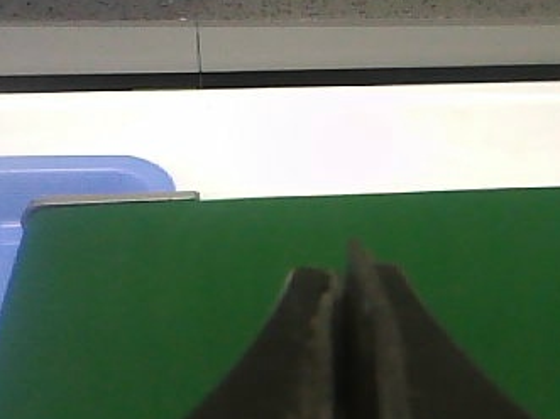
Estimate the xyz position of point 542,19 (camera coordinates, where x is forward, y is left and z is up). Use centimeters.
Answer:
(54.4, -17.8, 12.9)

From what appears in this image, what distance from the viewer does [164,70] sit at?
0.582 m

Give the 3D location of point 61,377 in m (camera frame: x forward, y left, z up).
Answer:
(0.331, 0.082, -0.063)

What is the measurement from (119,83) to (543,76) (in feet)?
0.995

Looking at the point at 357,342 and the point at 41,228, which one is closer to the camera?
the point at 357,342

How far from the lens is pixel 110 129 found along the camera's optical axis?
1.794ft

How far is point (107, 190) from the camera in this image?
1.552 ft

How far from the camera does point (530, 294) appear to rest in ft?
1.154

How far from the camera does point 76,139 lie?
54.0 cm

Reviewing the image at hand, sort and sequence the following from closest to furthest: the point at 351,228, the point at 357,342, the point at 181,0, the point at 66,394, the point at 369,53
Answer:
the point at 357,342 < the point at 66,394 < the point at 351,228 < the point at 181,0 < the point at 369,53

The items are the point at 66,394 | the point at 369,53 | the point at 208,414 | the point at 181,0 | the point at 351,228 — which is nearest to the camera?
the point at 208,414

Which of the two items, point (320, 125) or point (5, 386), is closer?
point (5, 386)

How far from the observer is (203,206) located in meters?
0.392

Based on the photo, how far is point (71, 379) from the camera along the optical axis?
0.330 m

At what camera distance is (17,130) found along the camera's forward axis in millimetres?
545

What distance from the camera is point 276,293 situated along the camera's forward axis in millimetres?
356

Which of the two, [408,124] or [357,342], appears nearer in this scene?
[357,342]

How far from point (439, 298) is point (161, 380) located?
0.117 m

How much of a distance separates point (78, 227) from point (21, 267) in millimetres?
30

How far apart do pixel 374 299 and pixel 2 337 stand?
273 mm

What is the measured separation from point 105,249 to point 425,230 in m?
0.143

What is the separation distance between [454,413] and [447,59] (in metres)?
0.518

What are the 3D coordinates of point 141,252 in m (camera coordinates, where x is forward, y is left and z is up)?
(0.374, 0.061, -0.018)
